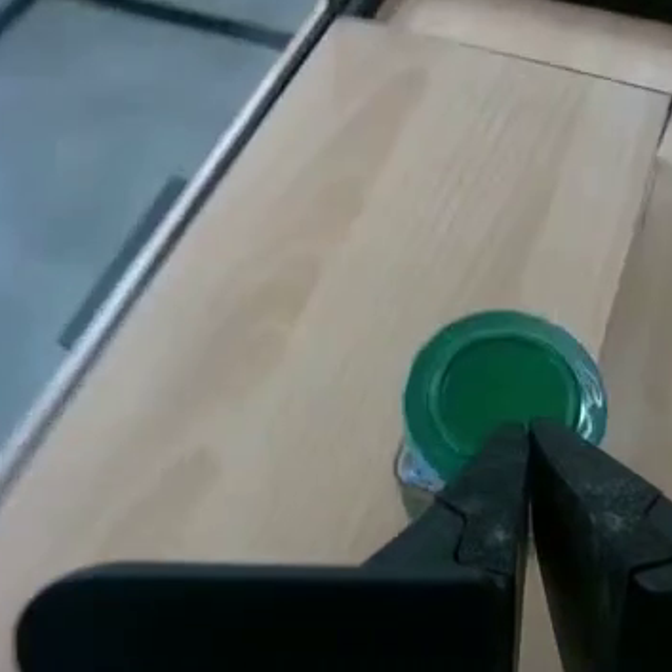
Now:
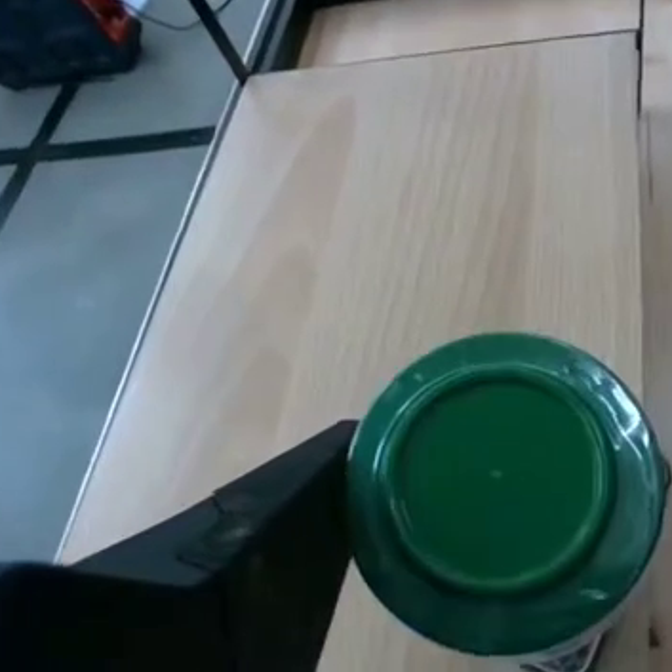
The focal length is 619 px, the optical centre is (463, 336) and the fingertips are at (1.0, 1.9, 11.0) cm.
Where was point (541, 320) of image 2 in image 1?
[533, 300]
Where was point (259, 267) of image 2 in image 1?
[312, 188]
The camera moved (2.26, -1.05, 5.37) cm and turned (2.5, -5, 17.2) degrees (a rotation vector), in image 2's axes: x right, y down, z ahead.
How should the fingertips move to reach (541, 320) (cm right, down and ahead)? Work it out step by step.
Match in image 1: (533, 300)
Lens distortion: small
With the camera's turn undone = (533, 300) rotated by (-2.5, 5, -17.2) degrees = (577, 299)
Parallax in x = 577 − 541 = 36 px
Pixels from centre = 577 − 463 = 114 px
Depth = (focal length × move right − pixels from centre × move ahead) ÷ parallax = (619 × 2.26 − 114 × 5.37) ÷ 36 = (1398.94 − 612.18) ÷ 36 = 786.76 ÷ 36 = 21.9 cm
Right of the camera = (x − centre x) × depth ÷ focal length = (541 − 463) × 21.9 ÷ 619 = 2.8 cm
Down from the camera = (y − centre y) × depth ÷ focal length = (320 − 336) × 21.9 ÷ 619 = -0.6 cm
From the fingertips = (right, down, depth) − fingertips = (2.8, -0.6, 21.9) − (1.0, 1.9, 11.0) = (1.8, -2.5, 10.9) cm
Between the fingers? no
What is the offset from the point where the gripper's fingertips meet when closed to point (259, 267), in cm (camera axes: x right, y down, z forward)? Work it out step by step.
Match in image 1: (312, 188)
Lens distortion: small
With the camera's turn undone = (312, 188) rotated by (-2.5, 5, -17.2) degrees = (337, 260)
Parallax in x = 337 − 259 = 78 px
Pixels from centre = 337 − 463 = -126 px
Depth = (focal length × move right − pixels from centre × move ahead) ÷ parallax = (619 × 2.26 − (-126) × 5.37) ÷ 78 = (1398.94 − (-676.62)) ÷ 78 = 2075.56 ÷ 78 = 26.6 cm
Right of the camera = (x − centre x) × depth ÷ focal length = (259 − 463) × 26.6 ÷ 619 = -8.8 cm
Down from the camera = (y − centre y) × depth ÷ focal length = (267 − 336) × 26.6 ÷ 619 = -3.0 cm
From the fingertips = (right, down, depth) − fingertips = (-8.8, -3.0, 26.6) − (1.0, 1.9, 11.0) = (-9.8, -4.9, 15.6) cm
Between the fingers? no
